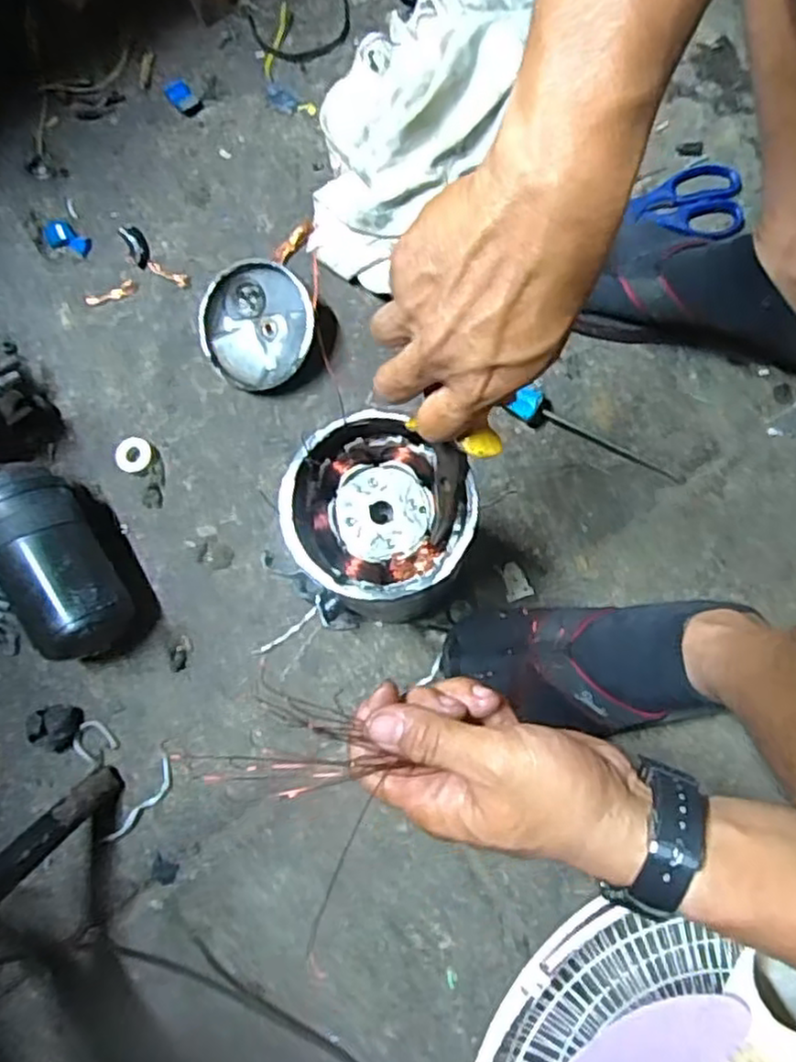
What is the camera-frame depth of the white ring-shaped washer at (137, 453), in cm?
62.6
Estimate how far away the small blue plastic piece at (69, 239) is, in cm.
67.6
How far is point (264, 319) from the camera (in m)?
0.605
